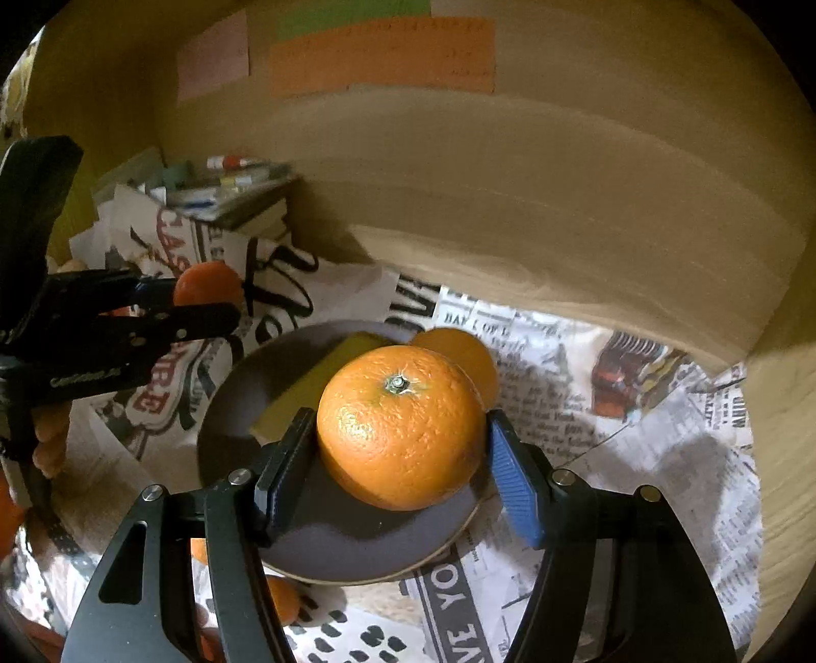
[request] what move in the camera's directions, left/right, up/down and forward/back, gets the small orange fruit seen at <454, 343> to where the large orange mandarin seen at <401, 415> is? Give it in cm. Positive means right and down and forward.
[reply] -3.1, 2.0, -8.4
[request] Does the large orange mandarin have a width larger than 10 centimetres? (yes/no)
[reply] no
